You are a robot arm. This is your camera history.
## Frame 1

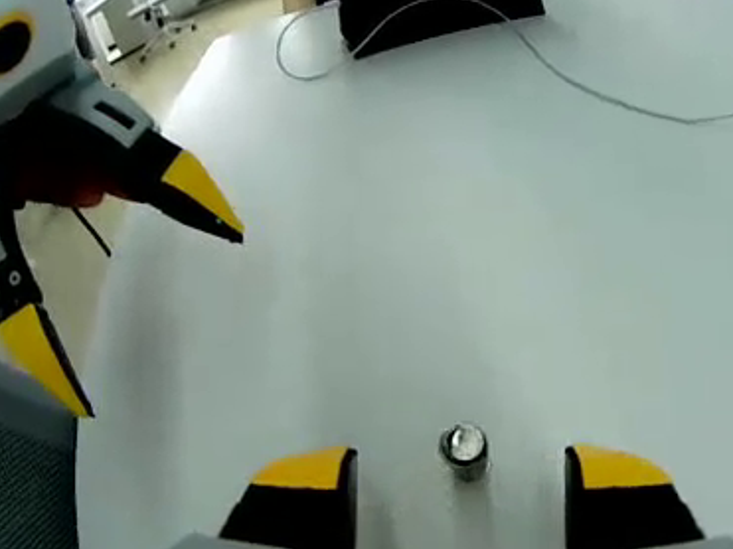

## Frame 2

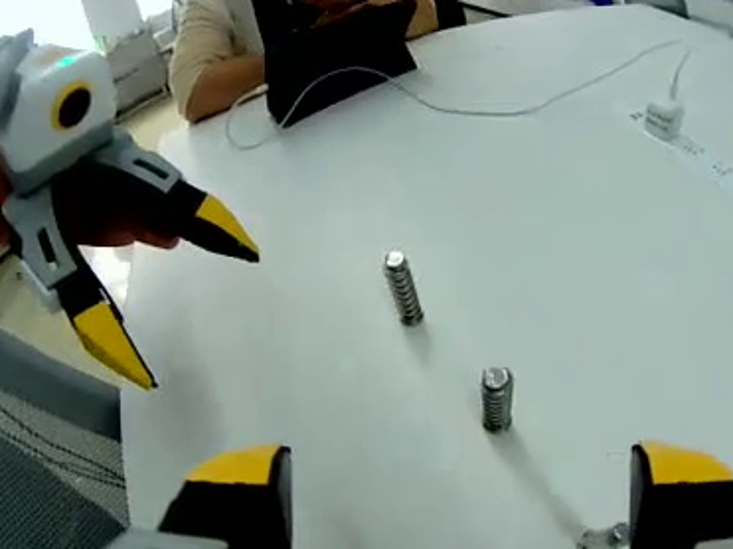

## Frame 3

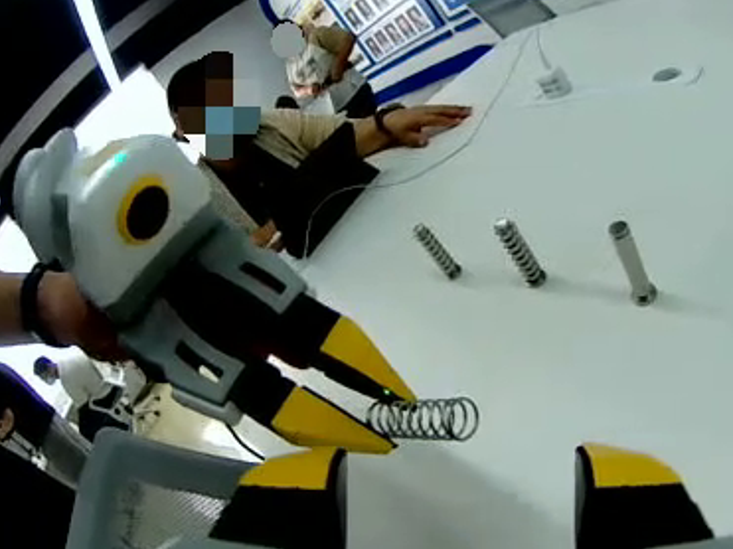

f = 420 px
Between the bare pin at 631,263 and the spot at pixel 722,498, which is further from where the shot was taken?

The bare pin at 631,263 is deeper.

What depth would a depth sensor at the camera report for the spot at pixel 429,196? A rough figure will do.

It's roughly 538 millimeters from the lens.

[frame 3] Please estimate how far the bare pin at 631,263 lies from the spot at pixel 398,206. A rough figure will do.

About 414 millimeters apart.

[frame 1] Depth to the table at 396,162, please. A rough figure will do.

That's 274 millimeters.

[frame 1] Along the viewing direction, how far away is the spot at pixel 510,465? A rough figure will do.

Close to 156 millimeters.

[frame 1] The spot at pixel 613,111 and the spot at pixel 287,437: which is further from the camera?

I'd go with the spot at pixel 613,111.

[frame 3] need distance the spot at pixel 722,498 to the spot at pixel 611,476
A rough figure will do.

About 104 millimeters, straight-line.

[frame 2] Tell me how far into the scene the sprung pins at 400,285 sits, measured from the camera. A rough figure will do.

I'd estimate 245 millimeters.

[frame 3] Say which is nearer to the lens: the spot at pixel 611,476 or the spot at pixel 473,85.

The spot at pixel 611,476 is nearer.

